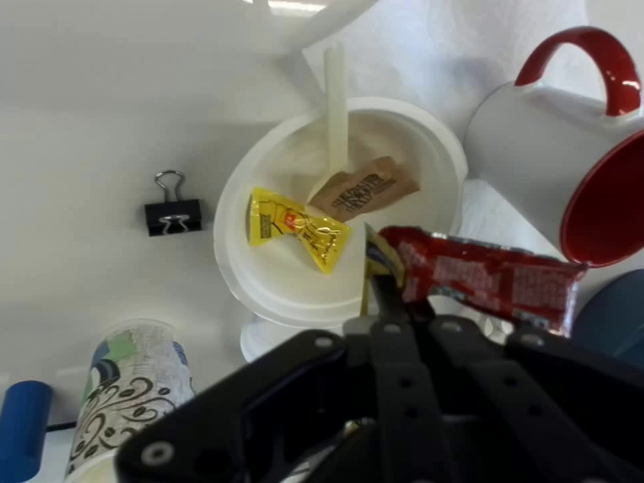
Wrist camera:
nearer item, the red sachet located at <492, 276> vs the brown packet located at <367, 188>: The red sachet.
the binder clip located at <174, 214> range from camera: 30 cm.
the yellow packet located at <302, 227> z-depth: 33 cm.
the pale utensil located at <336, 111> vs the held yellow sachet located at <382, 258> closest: The held yellow sachet.
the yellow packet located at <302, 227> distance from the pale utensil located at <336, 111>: 11 cm.
